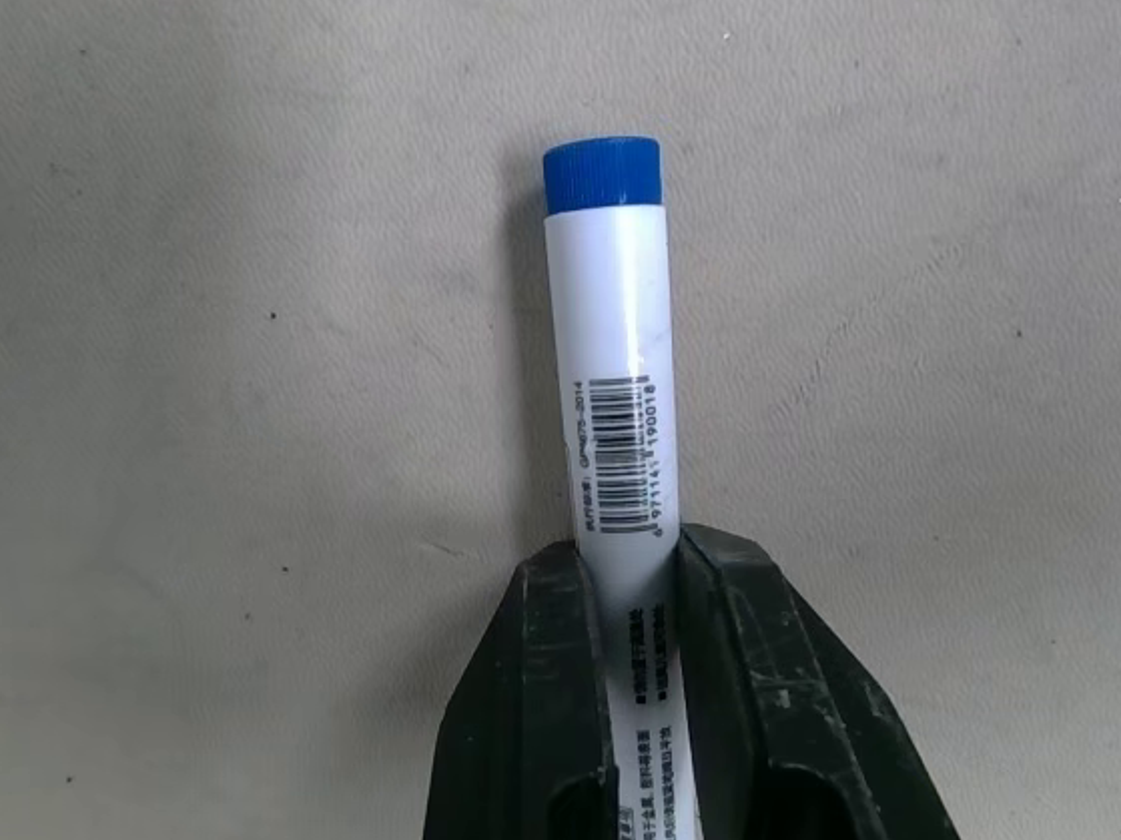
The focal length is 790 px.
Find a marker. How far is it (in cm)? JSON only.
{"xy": [604, 227], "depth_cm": 8.0}
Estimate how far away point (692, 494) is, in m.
0.10
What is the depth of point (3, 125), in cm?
8.8
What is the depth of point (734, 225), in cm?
9.2
